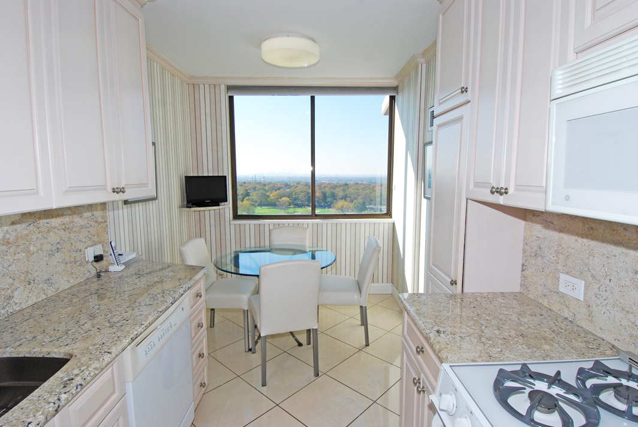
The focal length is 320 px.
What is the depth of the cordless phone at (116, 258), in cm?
199.2
